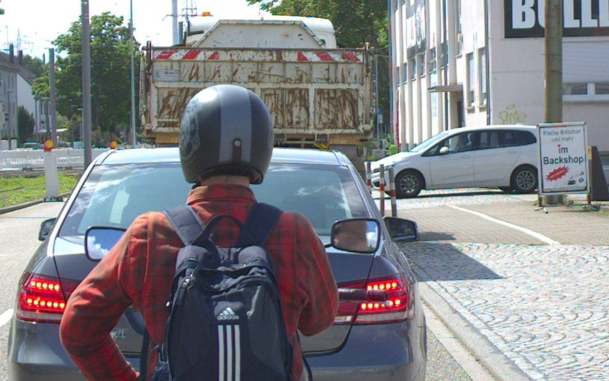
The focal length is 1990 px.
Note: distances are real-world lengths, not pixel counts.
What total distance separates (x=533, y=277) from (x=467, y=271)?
1.35 metres

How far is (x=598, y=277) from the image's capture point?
1981 cm

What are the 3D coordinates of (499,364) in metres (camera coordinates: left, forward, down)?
(-1.30, 13.20, 1.15)

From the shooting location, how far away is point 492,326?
15.6 metres

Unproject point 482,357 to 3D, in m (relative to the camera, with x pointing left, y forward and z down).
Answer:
(-1.25, 13.89, 1.16)

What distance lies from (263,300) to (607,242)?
21.1 metres

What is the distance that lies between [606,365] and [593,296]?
193 inches

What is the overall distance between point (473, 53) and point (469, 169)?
13.6 meters

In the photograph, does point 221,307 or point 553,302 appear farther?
point 553,302

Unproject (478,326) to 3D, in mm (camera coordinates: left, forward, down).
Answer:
(-1375, 15681, 1066)

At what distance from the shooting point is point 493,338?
1480cm

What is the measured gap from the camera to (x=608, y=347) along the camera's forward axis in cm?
1388

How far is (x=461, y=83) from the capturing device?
63432mm

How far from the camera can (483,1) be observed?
55.5m

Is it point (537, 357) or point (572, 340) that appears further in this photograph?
point (572, 340)

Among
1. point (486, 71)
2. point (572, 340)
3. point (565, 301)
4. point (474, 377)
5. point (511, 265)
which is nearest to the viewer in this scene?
point (474, 377)

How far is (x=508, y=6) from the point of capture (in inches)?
1951

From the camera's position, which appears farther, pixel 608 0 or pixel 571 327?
pixel 608 0

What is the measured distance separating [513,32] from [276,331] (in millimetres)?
45447

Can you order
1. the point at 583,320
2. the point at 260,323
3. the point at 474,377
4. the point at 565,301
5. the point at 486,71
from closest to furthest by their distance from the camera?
the point at 260,323 → the point at 474,377 → the point at 583,320 → the point at 565,301 → the point at 486,71

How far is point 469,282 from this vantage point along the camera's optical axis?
19.9m

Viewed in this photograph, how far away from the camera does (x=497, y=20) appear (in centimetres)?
5205

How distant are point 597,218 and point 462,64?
32925mm
